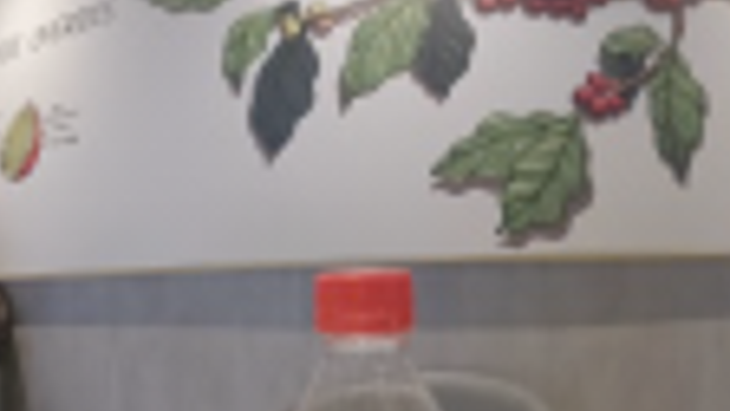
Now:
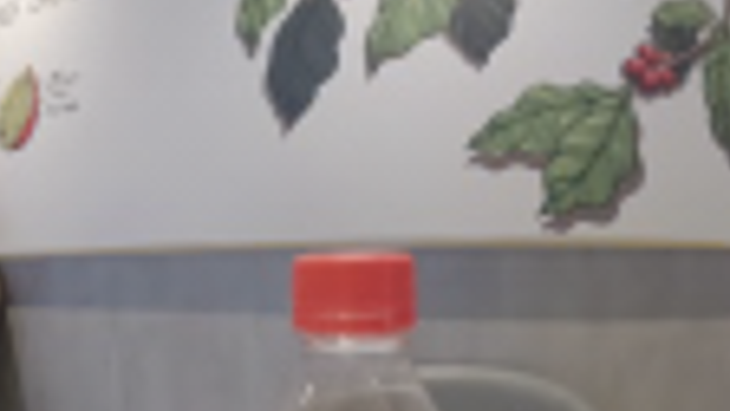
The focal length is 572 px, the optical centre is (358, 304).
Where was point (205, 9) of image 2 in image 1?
[193, 50]
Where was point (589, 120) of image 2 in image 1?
[542, 146]
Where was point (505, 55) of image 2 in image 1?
[464, 88]
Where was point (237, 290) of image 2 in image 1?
[227, 307]
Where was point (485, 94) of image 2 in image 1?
[446, 124]
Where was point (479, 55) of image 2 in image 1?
[440, 89]
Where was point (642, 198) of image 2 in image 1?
[591, 215]
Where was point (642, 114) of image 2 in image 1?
[590, 138]
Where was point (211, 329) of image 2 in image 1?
[204, 343]
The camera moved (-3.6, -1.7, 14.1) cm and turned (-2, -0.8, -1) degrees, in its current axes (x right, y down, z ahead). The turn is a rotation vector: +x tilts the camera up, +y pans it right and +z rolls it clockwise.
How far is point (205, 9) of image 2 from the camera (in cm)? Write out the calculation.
Match in image 1: (193, 50)
Lens distortion: too large to triangulate
Depth ≈ 128.2 cm
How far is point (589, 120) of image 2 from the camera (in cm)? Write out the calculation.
Match in image 1: (542, 146)
Lens distortion: too large to triangulate
Depth ≈ 110.5 cm
